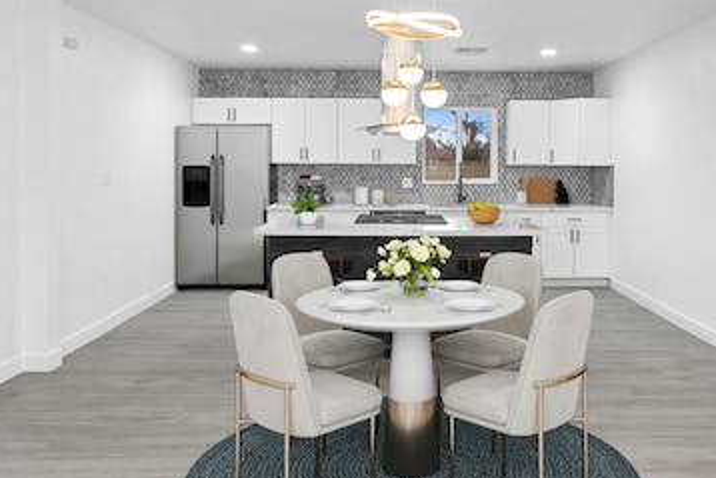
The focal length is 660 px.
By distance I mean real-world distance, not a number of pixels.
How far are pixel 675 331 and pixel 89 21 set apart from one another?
5333 mm

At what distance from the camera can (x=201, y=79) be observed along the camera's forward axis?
25.9 ft

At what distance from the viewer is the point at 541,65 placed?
7.17 metres

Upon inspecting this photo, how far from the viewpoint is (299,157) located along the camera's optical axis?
760cm

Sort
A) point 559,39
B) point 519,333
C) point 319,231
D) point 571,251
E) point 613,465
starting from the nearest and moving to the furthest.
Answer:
point 613,465
point 519,333
point 319,231
point 559,39
point 571,251

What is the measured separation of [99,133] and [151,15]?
103 centimetres

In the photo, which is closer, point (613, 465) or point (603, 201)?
point (613, 465)

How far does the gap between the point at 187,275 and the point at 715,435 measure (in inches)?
214

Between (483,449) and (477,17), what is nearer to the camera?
(483,449)

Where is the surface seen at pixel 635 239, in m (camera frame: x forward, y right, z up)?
(6.54, 2.82, 0.00)

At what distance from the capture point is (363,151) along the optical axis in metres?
7.62

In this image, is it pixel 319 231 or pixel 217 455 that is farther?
pixel 319 231

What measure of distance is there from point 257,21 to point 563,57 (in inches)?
129

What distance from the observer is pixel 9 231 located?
449cm

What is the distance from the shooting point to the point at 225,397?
4127mm

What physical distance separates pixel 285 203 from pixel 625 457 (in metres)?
5.40

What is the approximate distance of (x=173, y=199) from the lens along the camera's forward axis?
7231mm

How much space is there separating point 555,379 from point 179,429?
2.07 meters

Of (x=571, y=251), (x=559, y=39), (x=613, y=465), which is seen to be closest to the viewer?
(x=613, y=465)

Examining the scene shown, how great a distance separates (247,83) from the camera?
7849 mm

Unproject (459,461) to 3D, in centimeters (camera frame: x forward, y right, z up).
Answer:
(318, 48, -103)

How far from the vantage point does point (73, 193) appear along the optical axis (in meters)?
5.02

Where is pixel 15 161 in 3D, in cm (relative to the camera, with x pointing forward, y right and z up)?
(450, -222, 52)
